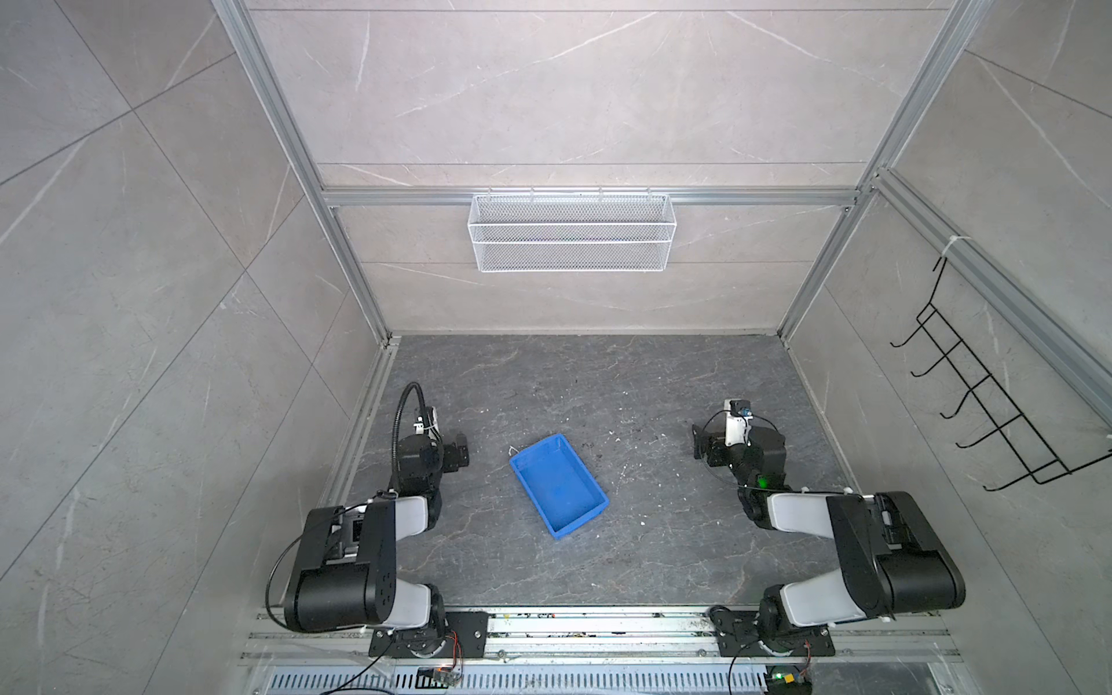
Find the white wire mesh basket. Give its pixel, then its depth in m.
(531, 229), 0.928 m
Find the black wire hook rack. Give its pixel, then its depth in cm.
(1010, 423), 63.8 cm
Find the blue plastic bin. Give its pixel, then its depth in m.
(552, 474), 0.941 m
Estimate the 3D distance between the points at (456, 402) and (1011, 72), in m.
1.197
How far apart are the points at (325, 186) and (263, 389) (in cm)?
46.7
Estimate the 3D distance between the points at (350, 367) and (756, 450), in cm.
98.9
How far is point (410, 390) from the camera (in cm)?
71.4
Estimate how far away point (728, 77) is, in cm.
77.9
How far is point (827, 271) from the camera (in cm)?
107.7
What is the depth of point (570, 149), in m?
0.874
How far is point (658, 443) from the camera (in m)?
1.007
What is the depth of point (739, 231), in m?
1.027
